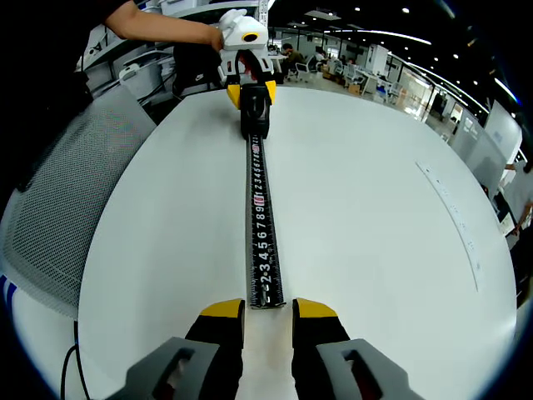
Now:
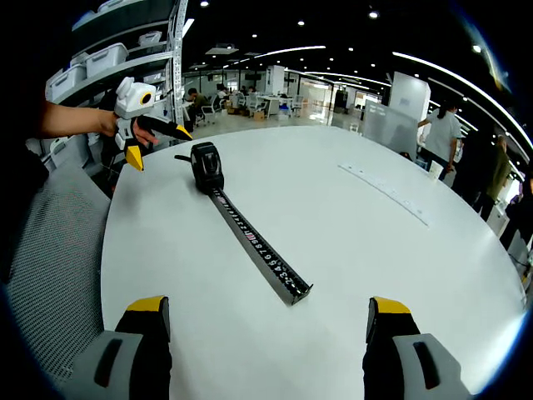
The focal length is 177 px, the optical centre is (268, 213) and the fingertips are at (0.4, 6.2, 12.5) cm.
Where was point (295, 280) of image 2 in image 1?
[273, 282]
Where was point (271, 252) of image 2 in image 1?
[270, 232]
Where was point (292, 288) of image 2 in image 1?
[263, 292]
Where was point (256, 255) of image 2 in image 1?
[249, 227]
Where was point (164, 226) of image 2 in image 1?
[186, 164]
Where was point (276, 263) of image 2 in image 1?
[265, 248]
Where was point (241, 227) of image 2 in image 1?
[255, 185]
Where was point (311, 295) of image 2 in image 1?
[284, 309]
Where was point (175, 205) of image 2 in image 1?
[208, 143]
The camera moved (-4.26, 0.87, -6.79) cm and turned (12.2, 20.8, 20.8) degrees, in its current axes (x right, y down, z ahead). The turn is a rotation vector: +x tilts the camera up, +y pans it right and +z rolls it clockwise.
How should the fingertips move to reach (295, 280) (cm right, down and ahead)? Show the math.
In image 1: (273, 282)
Lens distortion: small
With the camera's turn undone = (273, 282) rotated by (-12.2, -20.8, -20.8) degrees = (241, 338)
Shift in y = 338 - 280 = 58 px
Pixels from centre = 338 - 213 = 125 px
Depth = (focal length * move down - pixels from centre * move ahead) / shift = (177 * 0.87 - 125 * (-6.79)) / 58 = (153.99 - (-848.75)) / 58 = 1002.74 / 58 = 17.3 cm
Right of the camera ~ 2.7 cm
Down from the camera ~ 7.0 cm
Offset = (right, down, depth) - fingertips = (2.7, 7.0, 17.3) - (0.4, 6.2, 12.5) = (2.3, 0.8, 4.8) cm
Between the fingers? no
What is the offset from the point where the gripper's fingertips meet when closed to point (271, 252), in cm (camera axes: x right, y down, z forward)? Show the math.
In image 1: (270, 232)
Lens distortion: small
With the camera's turn undone = (270, 232) rotated by (-12.2, -20.8, -20.8) degrees = (218, 284)
Shift in x = 218 - 271 = -53 px
Pixels from centre = 218 - 268 = -50 px
Depth = (focal length * move right - pixels from centre * move ahead) / shift = (177 * (-4.26) - (-50) * (-6.79)) / (-53) = (-754.02 - 339.5) / (-53) = -1093.52 / (-53) = 20.6 cm
Right of the camera ~ 0.4 cm
Down from the camera ~ 4.7 cm
Offset = (right, down, depth) - fingertips = (0.4, 4.7, 20.6) - (0.4, 6.2, 12.5) = (0.0, -1.5, 8.1) cm
Between the fingers? no
